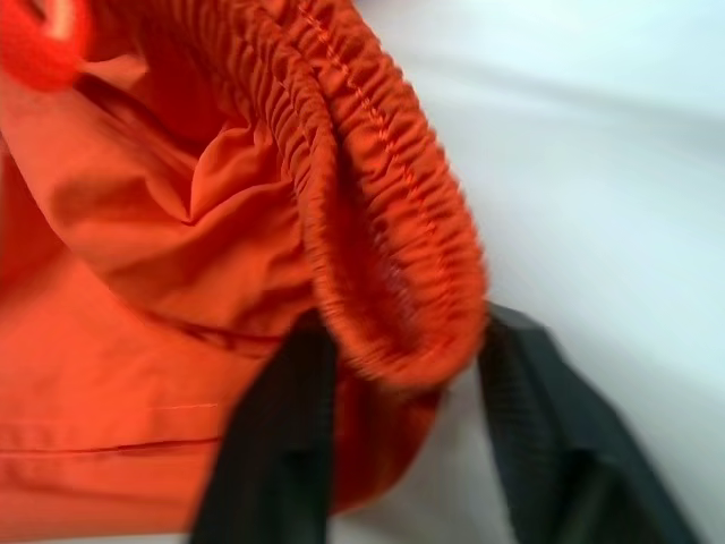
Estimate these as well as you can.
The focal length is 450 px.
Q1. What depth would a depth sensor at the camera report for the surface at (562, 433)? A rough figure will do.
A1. Approx. 0.06 m

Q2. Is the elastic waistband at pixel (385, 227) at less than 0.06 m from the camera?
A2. No

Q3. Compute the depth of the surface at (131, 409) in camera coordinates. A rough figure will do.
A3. Approx. 0.09 m

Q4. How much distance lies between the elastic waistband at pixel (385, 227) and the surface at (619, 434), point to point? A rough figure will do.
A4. Approx. 0.05 m

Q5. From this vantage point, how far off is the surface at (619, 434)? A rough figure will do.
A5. Approx. 0.06 m

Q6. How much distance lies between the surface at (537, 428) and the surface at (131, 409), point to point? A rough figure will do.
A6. Approx. 0.08 m

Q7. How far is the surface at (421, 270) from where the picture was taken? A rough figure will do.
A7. Approx. 0.07 m

